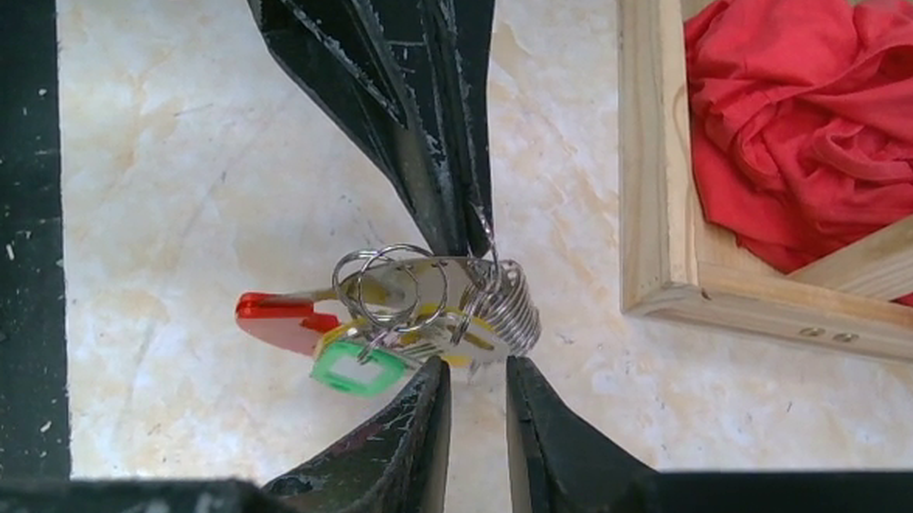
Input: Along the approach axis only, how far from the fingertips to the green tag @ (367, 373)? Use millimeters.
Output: Roughly 13mm.
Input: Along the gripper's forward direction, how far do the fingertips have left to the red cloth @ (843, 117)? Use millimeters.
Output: Roughly 214mm.
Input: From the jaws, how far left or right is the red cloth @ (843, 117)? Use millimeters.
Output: 203mm to the right.
